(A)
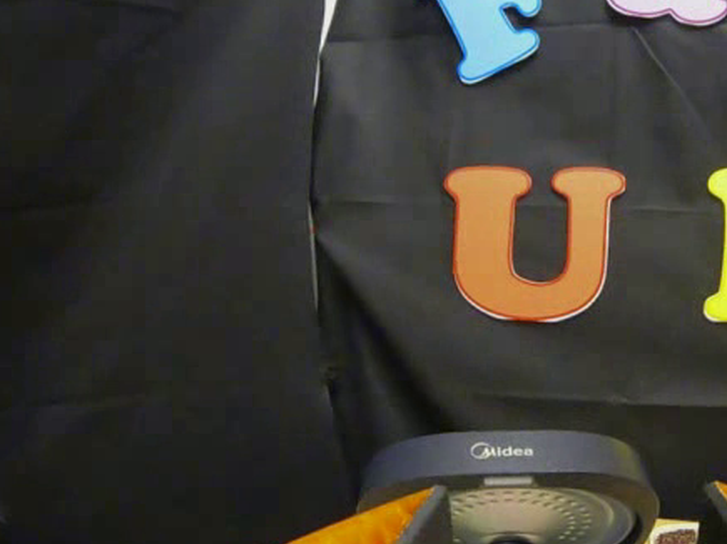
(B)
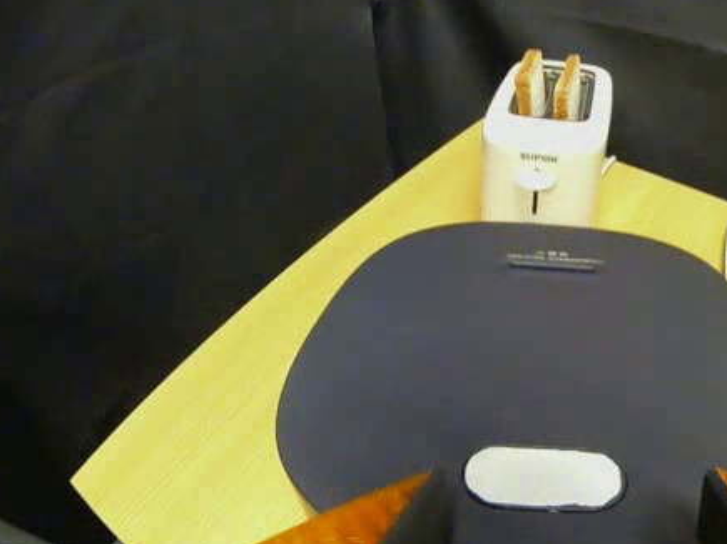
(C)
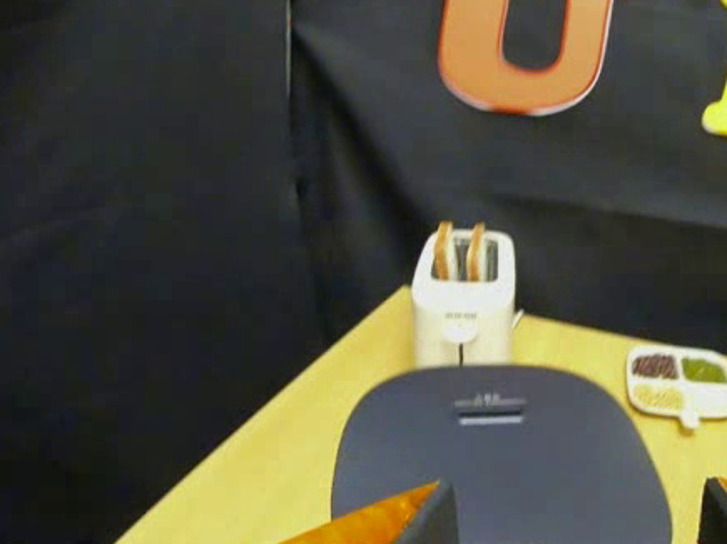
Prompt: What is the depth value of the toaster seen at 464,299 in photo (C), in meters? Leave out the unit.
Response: 0.559

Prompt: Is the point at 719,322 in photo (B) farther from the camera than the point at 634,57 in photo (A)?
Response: no

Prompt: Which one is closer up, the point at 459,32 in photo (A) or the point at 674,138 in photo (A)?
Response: point at 674,138 in photo (A)

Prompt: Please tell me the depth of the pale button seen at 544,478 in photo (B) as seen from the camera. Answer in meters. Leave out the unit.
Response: 0.160

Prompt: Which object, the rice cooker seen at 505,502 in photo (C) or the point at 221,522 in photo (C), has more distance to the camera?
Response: point at 221,522 in photo (C)

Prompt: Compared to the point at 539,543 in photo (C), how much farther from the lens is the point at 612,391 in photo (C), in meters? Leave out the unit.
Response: 0.372

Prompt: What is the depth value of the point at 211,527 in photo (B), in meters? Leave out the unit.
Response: 0.369

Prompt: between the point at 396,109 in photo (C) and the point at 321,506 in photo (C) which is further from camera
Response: point at 396,109 in photo (C)

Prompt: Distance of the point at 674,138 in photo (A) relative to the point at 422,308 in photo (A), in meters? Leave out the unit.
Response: 0.543

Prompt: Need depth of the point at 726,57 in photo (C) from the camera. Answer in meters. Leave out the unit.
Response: 0.573

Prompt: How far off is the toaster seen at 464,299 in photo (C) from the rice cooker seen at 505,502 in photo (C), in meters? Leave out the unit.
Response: 0.320

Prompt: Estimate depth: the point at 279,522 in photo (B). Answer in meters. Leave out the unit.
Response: 0.364

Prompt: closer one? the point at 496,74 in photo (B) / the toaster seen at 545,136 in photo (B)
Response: toaster seen at 545,136 in photo (B)

